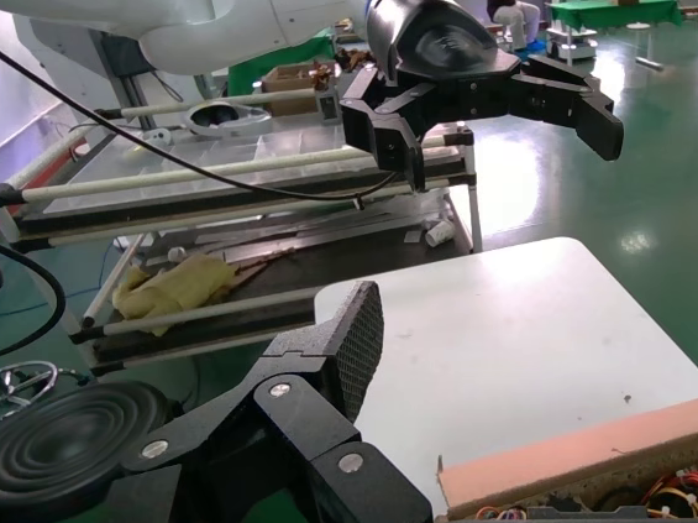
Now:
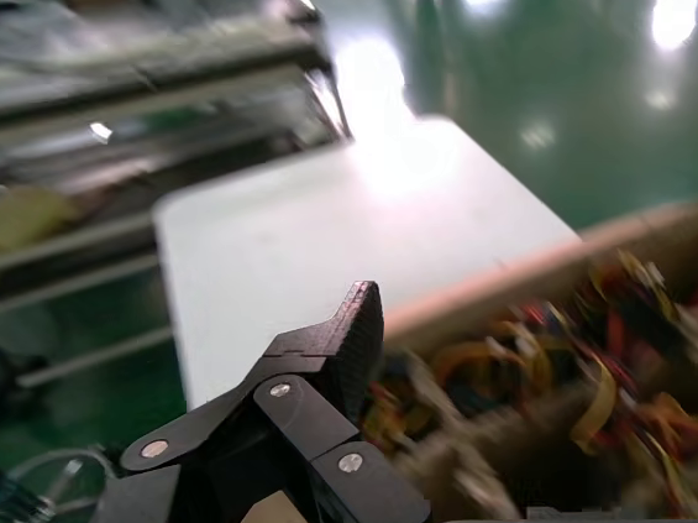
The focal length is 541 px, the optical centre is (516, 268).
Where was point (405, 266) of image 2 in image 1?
[532, 375]
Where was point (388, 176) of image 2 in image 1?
[518, 284]
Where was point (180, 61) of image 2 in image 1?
[347, 162]
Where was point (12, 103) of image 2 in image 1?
[217, 190]
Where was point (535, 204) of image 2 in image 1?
[658, 328]
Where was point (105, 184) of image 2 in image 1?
[262, 258]
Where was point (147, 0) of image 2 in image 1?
[331, 112]
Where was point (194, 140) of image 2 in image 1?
[337, 225]
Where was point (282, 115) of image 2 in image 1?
[413, 210]
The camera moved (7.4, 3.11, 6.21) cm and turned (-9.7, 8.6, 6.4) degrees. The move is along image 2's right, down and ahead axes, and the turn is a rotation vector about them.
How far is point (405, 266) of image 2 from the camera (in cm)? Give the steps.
Match in image 1: (532, 375)
Lens distortion: small
Corrected for the turn = (532, 375) rotated by (9.7, -8.6, -6.4) degrees = (458, 285)
Disparity in x = 458 - 405 = 53 px
Pixels from centre = 458 - 516 = -58 px
Depth = (focal length * move right - pixels from centre * move ahead) / disparity = (541 * 7.4 - (-58) * 6.21) / 53 = (4003.4 - (-360.18)) / 53 = 4363.58 / 53 = 82.3 cm
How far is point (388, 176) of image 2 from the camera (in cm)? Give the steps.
Match in image 1: (518, 284)
Lens distortion: small
Corrected for the turn = (518, 284) rotated by (9.7, -8.6, -6.4) degrees = (432, 196)
Disparity in x = 432 - 388 = 44 px
Pixels from centre = 432 - 516 = -84 px
Depth = (focal length * move right - pixels from centre * move ahead) / disparity = (541 * 7.4 - (-84) * 6.21) / 44 = (4003.4 - (-521.64)) / 44 = 4525.04 / 44 = 102.8 cm
